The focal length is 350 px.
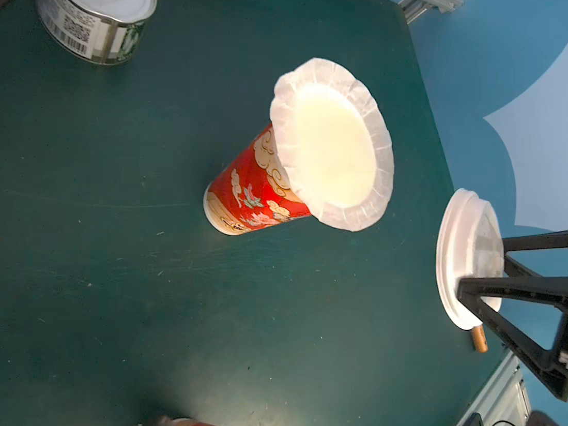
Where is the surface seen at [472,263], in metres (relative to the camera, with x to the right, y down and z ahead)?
(0.121, 0.031, 0.202)

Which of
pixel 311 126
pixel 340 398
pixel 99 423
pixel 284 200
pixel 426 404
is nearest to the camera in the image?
pixel 311 126

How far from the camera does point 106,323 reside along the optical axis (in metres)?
0.310

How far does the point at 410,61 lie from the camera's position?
0.643 metres

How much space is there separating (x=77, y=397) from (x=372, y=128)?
0.295m

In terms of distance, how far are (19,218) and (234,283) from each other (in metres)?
0.173

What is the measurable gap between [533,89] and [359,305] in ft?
1.625

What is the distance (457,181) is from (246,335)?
56.6cm

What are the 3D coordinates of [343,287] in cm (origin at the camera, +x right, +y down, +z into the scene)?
(8.1, 9.3, 44.7)

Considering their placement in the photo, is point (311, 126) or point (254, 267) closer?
point (311, 126)

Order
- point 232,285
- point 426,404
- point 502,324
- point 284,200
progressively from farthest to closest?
point 426,404
point 232,285
point 284,200
point 502,324

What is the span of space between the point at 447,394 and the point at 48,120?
0.604 metres

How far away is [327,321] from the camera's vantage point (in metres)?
0.424

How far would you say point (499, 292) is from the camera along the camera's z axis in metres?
0.191

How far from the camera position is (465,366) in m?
0.565

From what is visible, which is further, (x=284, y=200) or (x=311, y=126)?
(x=284, y=200)

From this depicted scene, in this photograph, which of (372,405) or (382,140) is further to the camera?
(372,405)

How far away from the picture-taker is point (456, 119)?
68.3 cm

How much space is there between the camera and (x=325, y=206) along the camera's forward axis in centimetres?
23.6

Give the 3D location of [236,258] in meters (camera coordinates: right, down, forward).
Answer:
(-0.045, 0.045, 0.379)

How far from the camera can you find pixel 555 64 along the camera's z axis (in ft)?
1.745

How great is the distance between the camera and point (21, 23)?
0.324 metres

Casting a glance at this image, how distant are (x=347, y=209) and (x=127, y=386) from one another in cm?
22.5
